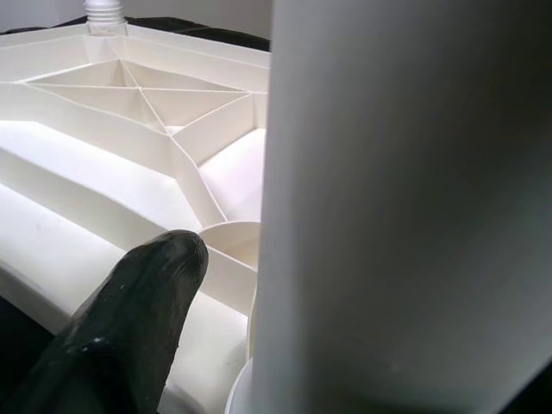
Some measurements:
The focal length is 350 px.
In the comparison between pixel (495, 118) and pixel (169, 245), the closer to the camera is pixel (495, 118).
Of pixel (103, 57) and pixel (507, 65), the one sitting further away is pixel (103, 57).
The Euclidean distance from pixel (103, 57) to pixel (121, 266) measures 47 centimetres.
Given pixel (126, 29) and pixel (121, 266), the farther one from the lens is pixel (126, 29).
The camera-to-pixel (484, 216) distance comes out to 5 centimetres.
